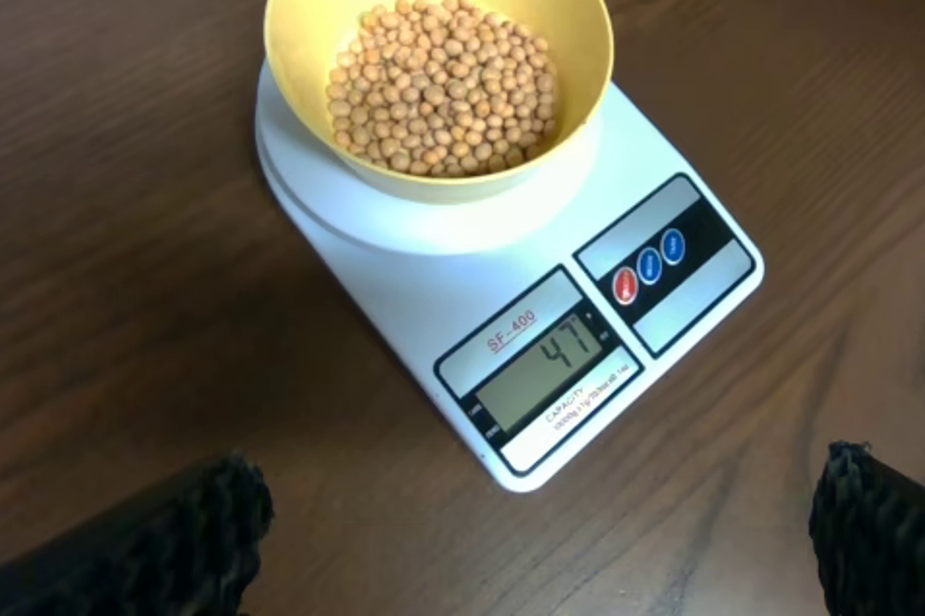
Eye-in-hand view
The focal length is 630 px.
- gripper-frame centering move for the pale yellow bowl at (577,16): Right: 1.2 centimeters; up: 5.3 centimeters.
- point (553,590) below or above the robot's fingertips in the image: Below.
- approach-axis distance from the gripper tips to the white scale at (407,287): 14.9 centimeters.
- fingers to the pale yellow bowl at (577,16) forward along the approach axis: 19.5 centimeters.
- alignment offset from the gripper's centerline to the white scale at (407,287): Left: 5.5 centimeters; down: 4.4 centimeters.
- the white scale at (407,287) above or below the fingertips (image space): Above.
